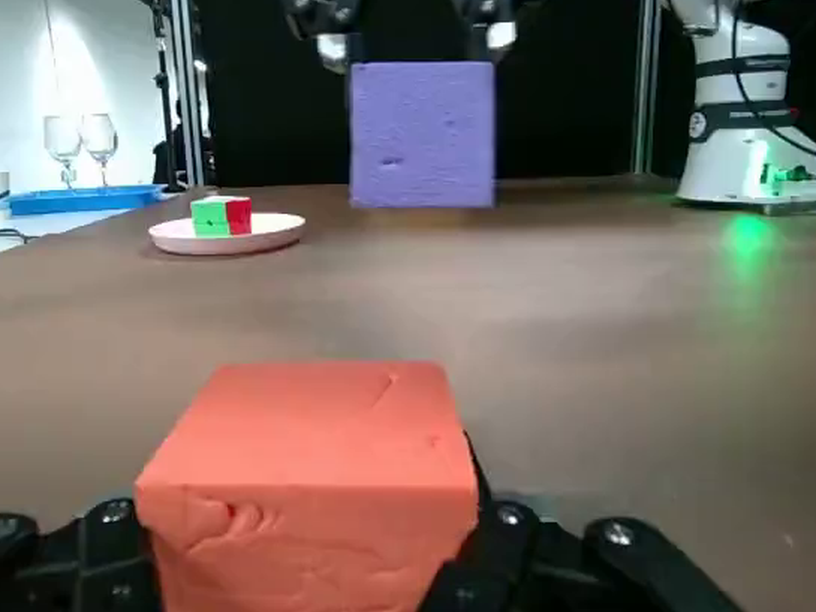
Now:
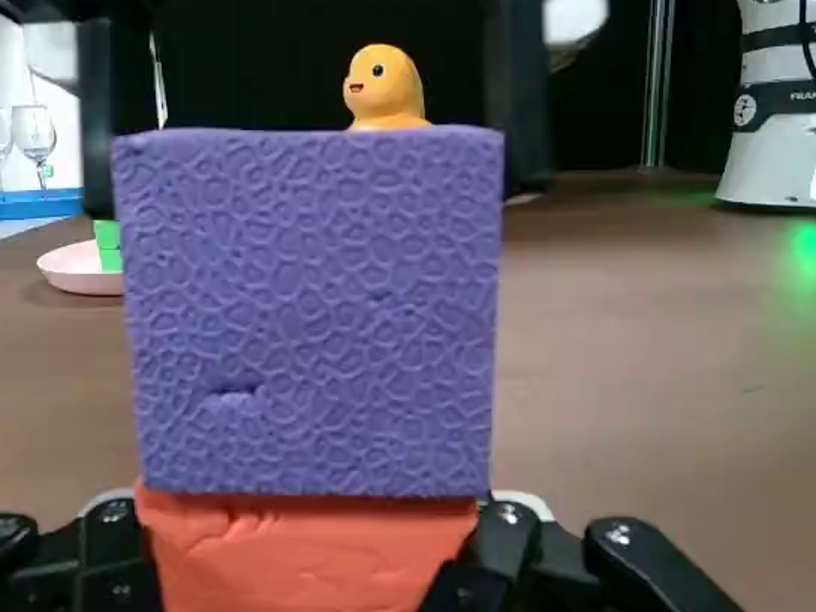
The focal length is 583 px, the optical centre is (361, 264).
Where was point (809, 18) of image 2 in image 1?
[740, 53]
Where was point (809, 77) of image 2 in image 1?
[742, 99]
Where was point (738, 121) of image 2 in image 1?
[692, 134]
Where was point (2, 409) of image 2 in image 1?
[176, 304]
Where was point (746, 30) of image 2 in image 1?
[698, 61]
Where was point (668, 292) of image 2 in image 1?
[612, 253]
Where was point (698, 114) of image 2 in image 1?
[678, 128]
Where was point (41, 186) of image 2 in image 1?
[103, 183]
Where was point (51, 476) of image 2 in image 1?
[228, 326]
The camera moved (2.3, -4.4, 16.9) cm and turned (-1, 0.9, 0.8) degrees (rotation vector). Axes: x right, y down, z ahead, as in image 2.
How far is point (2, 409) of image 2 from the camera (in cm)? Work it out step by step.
Same point in image 1: (176, 304)
Lens distortion: small
With the camera's turn undone = (176, 304) rotated by (1, -0.9, -0.8) degrees = (167, 297)
Disparity in x = 167 - 2 = 165 px
Pixels from centre = 167 - 361 = -194 px
Depth = (focal length * move right - pixels from centre * move ahead) / disparity = (583 * 2.3 - (-194) * 16.9) / 165 = (1340.9 - (-3278.6)) / 165 = 4619.5 / 165 = 28.0 cm
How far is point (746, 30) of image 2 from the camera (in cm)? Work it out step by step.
Same point in image 1: (698, 61)
Lens distortion: small
With the camera's turn undone = (698, 61) rotated by (1, -0.9, -0.8) degrees = (685, 47)
Disparity in x = 685 - 746 = -61 px
Pixels from centre = 685 - 361 = 324 px
Depth = (focal length * move right - pixels from centre * move ahead) / disparity = (583 * 2.3 - 324 * 16.9) / (-61) = (1340.9 - 5475.6) / (-61) = -4134.7 / (-61) = 67.8 cm
